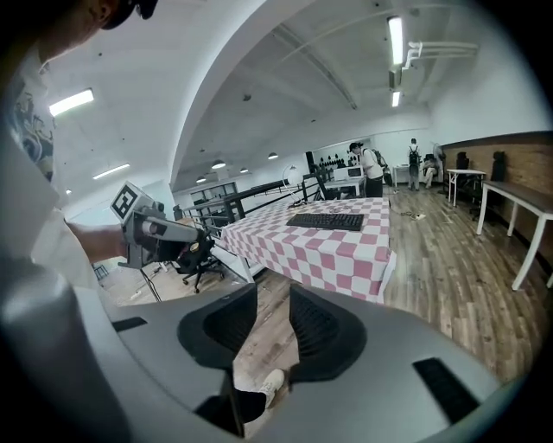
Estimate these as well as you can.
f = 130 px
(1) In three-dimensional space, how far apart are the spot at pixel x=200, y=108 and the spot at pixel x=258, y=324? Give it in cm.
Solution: 268.5
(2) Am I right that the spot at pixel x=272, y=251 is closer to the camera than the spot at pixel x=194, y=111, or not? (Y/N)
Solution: Y
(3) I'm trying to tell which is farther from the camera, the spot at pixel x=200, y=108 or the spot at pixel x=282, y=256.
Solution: spot at pixel x=200, y=108
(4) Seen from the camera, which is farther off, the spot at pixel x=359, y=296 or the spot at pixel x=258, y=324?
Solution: spot at pixel x=258, y=324
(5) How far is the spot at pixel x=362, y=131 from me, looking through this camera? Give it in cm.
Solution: 449.2
